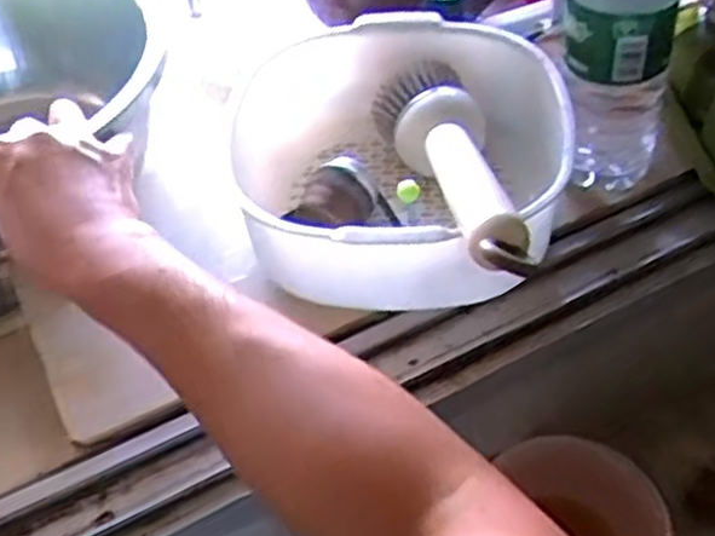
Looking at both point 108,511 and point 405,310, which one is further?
point 405,310

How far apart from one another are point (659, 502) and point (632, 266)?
0.14 meters

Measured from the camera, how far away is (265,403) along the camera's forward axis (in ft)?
1.23

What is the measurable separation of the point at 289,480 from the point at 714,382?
361 mm

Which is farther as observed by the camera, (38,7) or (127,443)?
(38,7)

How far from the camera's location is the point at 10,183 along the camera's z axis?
1.429ft

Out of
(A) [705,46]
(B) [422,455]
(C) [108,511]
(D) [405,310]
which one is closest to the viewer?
(B) [422,455]

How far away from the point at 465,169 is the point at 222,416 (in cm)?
19.4

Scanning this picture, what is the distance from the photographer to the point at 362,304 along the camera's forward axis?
0.52 meters

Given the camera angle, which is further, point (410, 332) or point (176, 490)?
point (410, 332)

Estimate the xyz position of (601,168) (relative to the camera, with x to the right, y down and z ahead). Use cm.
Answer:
(16.2, -6.6, 58.7)

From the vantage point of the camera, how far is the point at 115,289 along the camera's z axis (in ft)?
1.35

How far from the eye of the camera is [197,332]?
1.297ft

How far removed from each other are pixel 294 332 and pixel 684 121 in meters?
0.32

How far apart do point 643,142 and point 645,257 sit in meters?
0.08

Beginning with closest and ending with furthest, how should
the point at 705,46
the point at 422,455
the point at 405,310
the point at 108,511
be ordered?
the point at 422,455, the point at 108,511, the point at 405,310, the point at 705,46

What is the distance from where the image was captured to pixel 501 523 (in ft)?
1.06

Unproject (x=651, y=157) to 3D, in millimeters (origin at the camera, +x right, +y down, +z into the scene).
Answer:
(193, -72, 583)

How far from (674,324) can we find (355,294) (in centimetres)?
23.9

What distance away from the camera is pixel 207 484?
0.45m

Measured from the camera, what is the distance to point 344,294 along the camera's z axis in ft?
1.71

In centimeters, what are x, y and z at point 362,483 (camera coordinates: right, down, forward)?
(0.2, 8.3, 34.4)

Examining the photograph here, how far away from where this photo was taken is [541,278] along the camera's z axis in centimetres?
54.8
